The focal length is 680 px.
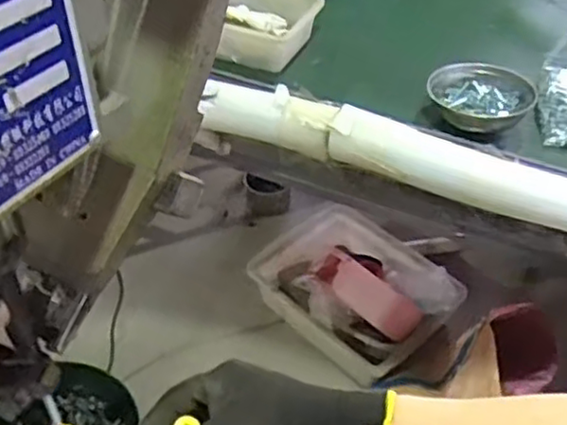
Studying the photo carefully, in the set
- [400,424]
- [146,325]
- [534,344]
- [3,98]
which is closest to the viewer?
[3,98]

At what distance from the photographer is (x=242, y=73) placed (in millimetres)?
1061

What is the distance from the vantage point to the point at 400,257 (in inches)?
75.22

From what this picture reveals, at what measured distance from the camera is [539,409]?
0.40 m

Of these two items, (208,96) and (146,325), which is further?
(146,325)

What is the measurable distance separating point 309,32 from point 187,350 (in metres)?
0.95

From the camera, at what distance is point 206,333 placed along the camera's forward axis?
69.98 inches

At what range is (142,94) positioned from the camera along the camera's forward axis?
30.7 cm

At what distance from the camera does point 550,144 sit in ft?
3.11

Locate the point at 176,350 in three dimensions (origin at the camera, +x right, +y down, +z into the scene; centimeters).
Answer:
(-26.1, 33.9, 174.3)

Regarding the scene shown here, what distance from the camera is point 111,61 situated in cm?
30.5

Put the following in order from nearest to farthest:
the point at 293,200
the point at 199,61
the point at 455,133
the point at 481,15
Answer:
the point at 199,61
the point at 455,133
the point at 481,15
the point at 293,200

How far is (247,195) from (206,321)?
0.49 metres

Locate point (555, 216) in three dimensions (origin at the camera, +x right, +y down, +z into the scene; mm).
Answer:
(350, 6, 854)

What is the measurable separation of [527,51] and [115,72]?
45.24 inches

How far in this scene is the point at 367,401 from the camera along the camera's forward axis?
428 mm

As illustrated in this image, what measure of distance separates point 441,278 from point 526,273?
0.36 metres

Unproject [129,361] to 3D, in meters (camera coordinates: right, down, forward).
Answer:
(-0.371, 0.358, 1.725)

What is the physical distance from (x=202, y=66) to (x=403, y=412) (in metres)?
0.24

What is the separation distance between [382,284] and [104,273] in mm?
1377

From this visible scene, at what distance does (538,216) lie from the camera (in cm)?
86.9

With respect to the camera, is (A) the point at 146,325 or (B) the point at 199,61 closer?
(B) the point at 199,61

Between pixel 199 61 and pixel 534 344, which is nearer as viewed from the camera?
pixel 199 61
